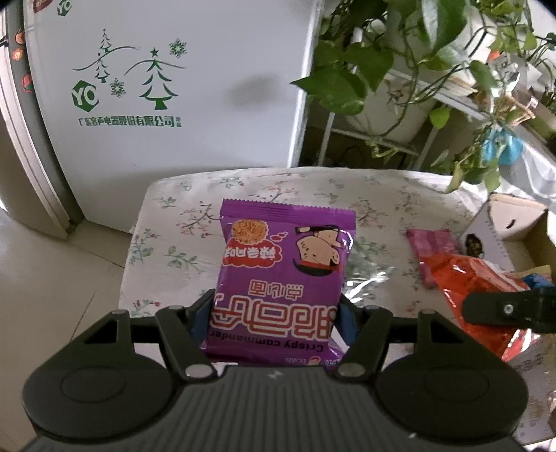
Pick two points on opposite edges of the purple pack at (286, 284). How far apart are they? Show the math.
Actual size ~ 6.5 cm
Opposite edges: (218, 276), (341, 292)
Size in the image = sqrt((341 - 218)**2 + (292 - 276)**2) = 124 px
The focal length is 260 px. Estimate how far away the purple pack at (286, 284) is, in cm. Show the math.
Distance from the camera = focal length * actual size / size in the image = 260 * 6.5 / 124 = 13.6 cm
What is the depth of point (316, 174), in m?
0.354
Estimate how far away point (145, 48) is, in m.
0.230
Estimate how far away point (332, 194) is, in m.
0.325
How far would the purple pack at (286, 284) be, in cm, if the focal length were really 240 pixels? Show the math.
Distance from the camera = focal length * actual size / size in the image = 240 * 6.5 / 124 = 12.6 cm
